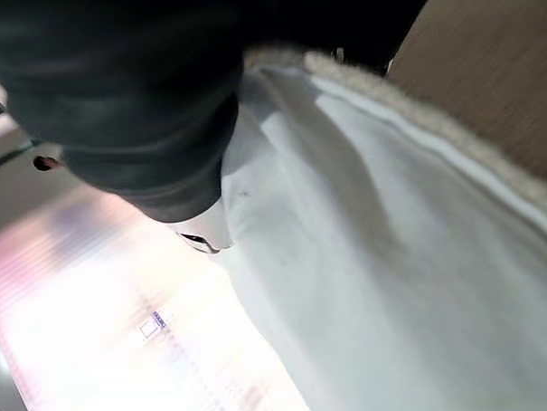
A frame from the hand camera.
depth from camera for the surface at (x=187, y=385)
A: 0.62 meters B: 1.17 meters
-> B: 1.17 meters
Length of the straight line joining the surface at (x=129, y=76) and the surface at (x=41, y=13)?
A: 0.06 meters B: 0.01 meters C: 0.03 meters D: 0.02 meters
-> C: 0.03 meters
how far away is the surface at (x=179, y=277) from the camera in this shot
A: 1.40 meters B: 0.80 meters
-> A: 1.40 meters
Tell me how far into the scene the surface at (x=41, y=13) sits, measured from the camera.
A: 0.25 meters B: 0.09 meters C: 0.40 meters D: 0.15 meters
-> B: 0.09 meters
